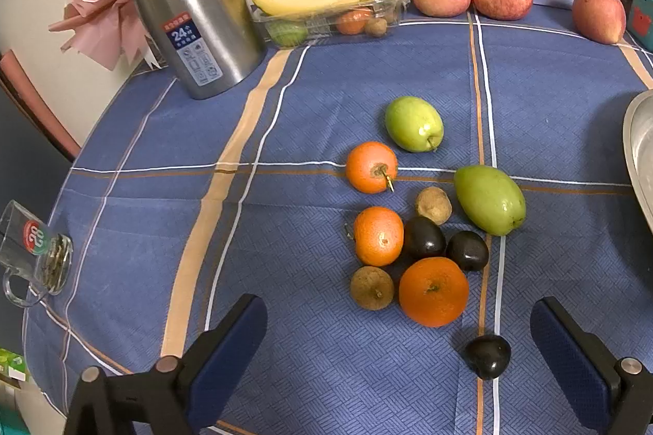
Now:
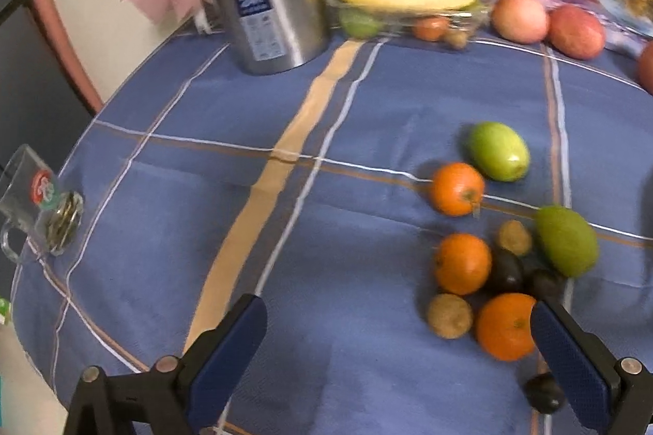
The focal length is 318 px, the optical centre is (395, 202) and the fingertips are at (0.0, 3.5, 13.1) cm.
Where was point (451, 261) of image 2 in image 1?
[363, 234]
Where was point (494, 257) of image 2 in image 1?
[409, 225]
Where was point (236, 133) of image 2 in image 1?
[187, 155]
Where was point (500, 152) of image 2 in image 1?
[408, 124]
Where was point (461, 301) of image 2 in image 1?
[380, 272]
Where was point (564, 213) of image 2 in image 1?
[480, 171]
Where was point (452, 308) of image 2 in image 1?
[370, 279]
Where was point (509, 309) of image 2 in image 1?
[429, 274]
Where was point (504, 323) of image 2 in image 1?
[425, 288]
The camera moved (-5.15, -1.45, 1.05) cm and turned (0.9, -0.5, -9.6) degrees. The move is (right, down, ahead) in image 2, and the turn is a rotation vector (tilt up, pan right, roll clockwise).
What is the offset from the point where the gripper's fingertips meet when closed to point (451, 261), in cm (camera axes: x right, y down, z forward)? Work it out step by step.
Match in image 1: (363, 234)
Lens distortion: small
Corrected for the turn = (363, 234) rotated by (-0.9, 0.5, 9.6) degrees = (360, 233)
Shift in x = 360 - 451 = -91 px
Pixels from centre = 360 - 395 = -35 px
Depth = (focal length * move right - pixels from centre * move ahead) / shift = (318 * (-5.15) - (-35) * 1.05) / (-91) = (-1637.7 - (-36.75)) / (-91) = -1600.95 / (-91) = 17.6 cm
Right of the camera = (x - centre x) * depth / focal length = (451 - 395) * 17.6 / 318 = 3.1 cm
Down from the camera = (y - centre y) * depth / focal length = (261 - 202) * 17.6 / 318 = 3.3 cm
Offset = (right, down, depth) - fingertips = (3.1, 3.3, 17.6) - (0.0, 3.5, 13.1) = (3.1, -0.2, 4.5) cm
Between the fingers? no
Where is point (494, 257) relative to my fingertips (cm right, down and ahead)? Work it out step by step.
Match in image 1: (409, 225)
Lens distortion: small
Corrected for the turn = (409, 225) rotated by (-0.9, 0.5, 9.6) degrees = (407, 232)
Shift in x = 407 - 494 = -87 px
Pixels from centre = 407 - 395 = 12 px
Depth = (focal length * move right - pixels from centre * move ahead) / shift = (318 * (-5.15) - 12 * 1.05) / (-87) = (-1637.7 - 12.6) / (-87) = -1650.3 / (-87) = 19.0 cm
Right of the camera ~ 6.2 cm
Down from the camera ~ 3.4 cm
Offset = (right, down, depth) - fingertips = (6.2, 3.4, 19.0) - (0.0, 3.5, 13.1) = (6.2, -0.1, 5.9) cm
Between the fingers? no
